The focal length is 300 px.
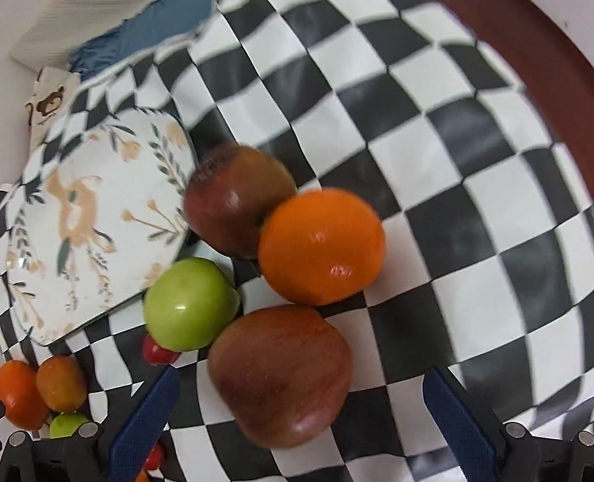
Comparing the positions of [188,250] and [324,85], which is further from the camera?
[188,250]

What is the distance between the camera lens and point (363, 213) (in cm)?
12.4

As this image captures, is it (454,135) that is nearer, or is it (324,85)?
(454,135)

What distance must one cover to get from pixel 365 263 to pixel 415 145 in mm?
73

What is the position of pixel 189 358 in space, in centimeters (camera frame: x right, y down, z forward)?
(-6.9, 7.3, 16.8)

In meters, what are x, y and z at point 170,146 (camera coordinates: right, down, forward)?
(-0.094, -0.074, 0.201)

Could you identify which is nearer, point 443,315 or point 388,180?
point 443,315

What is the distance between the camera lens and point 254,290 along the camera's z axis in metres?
0.173

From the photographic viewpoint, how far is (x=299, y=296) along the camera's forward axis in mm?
133

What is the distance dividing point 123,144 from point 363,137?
197 mm

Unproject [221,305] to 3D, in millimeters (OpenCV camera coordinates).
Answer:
(-41, 34, 155)

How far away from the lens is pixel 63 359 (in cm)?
19.2

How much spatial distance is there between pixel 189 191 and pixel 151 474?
0.207m

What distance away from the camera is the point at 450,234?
13.1 cm

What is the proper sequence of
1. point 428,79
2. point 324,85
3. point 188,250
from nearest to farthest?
point 428,79
point 324,85
point 188,250

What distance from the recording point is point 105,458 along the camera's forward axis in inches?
1.97

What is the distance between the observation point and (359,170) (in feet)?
0.522

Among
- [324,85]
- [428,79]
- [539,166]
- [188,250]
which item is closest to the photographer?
[539,166]

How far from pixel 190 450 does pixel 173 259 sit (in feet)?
0.430

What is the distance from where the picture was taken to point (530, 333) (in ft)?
0.350

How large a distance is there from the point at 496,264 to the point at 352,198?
7.7cm

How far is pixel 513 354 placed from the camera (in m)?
0.108

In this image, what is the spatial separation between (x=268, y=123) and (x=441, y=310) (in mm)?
154
